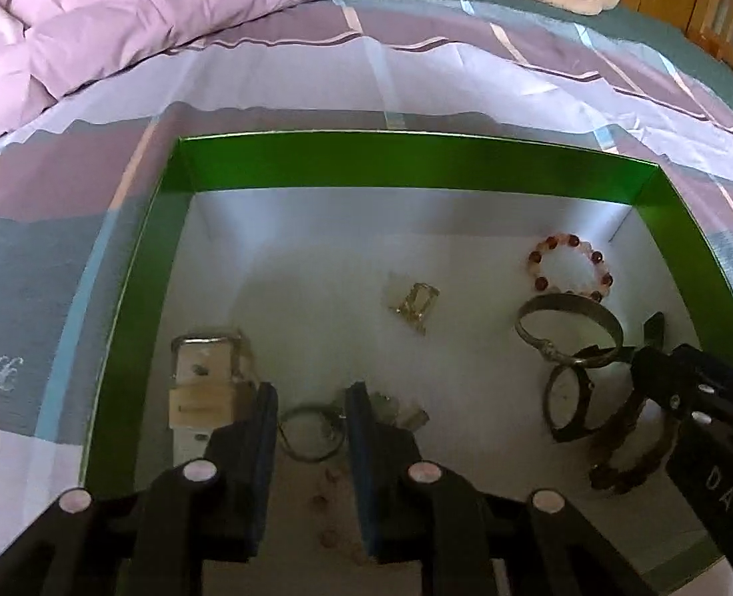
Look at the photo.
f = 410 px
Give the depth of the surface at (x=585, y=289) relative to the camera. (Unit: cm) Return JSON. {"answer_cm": 22.6}
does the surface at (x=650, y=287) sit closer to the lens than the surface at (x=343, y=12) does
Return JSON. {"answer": true}
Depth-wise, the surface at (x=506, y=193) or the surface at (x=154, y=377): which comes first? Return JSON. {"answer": "surface at (x=154, y=377)"}
